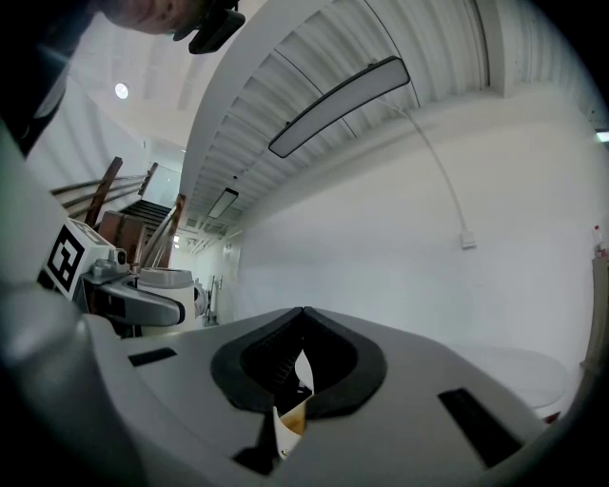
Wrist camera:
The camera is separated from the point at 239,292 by 2340 mm.
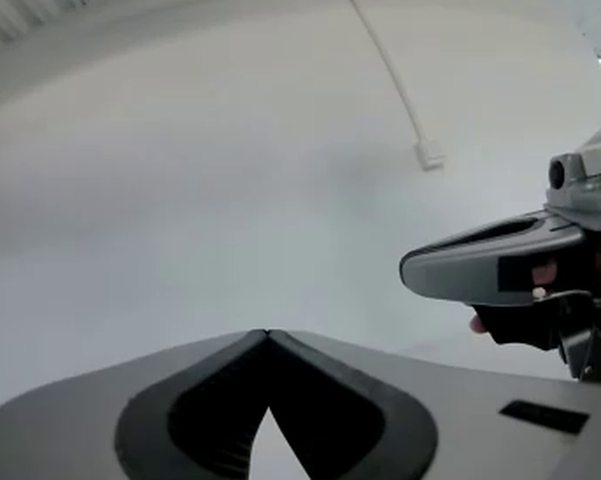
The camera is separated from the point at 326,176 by 793 mm.
